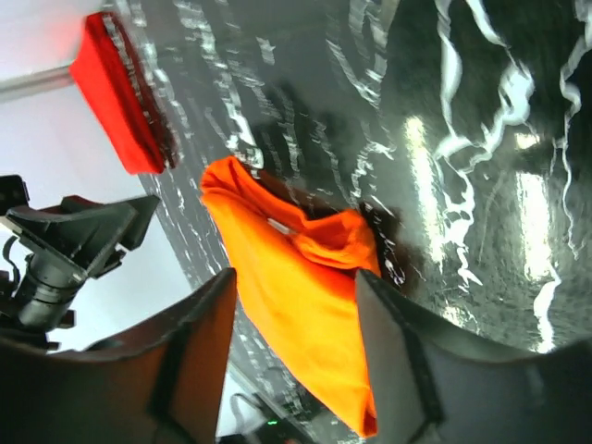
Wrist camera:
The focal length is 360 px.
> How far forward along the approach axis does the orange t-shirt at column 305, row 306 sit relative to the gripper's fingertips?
5.7 centimetres
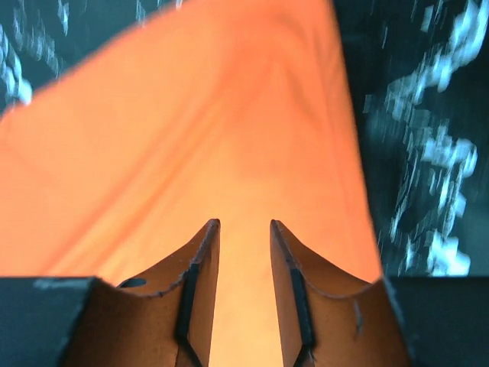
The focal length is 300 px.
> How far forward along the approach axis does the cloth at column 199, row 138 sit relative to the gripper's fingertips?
9.4 centimetres
